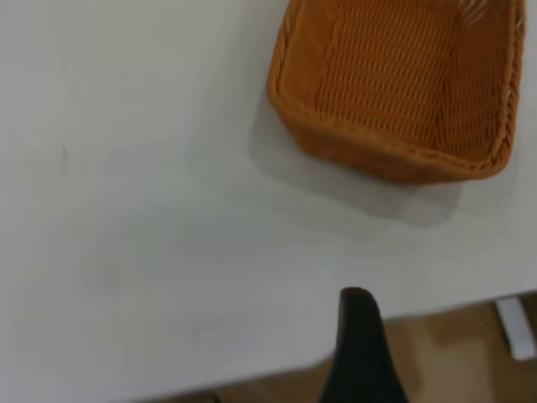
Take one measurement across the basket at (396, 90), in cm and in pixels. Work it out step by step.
Physical size ≈ 20.2 cm
Edges: (268, 92), (518, 92)
Apparent size = 518 − 268 = 250 px
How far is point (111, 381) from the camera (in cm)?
38.8
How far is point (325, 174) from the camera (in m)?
0.481
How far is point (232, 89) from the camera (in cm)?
51.6
